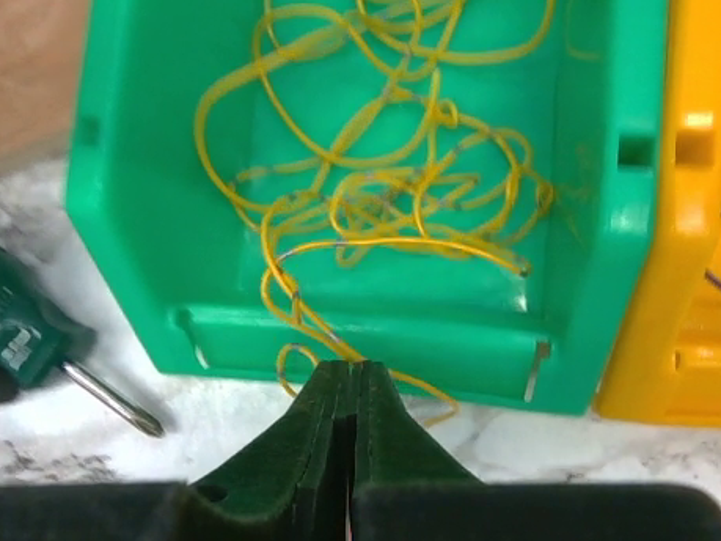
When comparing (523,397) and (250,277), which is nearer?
(523,397)

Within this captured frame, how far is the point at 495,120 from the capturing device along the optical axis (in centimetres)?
19.3

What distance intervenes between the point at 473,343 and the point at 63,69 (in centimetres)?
16.8

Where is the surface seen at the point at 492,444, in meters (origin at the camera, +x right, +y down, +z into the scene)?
(0.041, 0.054, 0.189)

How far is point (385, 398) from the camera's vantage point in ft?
0.373

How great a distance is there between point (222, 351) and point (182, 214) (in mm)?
38

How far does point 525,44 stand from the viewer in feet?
0.626

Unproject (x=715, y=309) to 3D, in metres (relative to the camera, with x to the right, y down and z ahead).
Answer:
(0.104, 0.011, 0.175)

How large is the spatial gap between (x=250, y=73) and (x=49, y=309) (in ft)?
0.330

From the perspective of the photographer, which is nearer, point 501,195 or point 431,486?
point 431,486

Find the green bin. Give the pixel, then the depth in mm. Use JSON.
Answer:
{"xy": [140, 104], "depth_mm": 143}

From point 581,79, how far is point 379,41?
0.080 meters

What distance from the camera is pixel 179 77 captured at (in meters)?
0.159

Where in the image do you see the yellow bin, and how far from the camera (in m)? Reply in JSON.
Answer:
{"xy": [688, 263], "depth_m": 0.113}

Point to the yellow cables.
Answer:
(390, 151)

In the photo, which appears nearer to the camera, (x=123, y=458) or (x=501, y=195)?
(x=501, y=195)

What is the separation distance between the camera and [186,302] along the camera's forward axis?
164mm

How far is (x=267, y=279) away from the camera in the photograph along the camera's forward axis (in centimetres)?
18.9

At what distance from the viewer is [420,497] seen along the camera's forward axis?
3.3cm

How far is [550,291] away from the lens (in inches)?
6.59
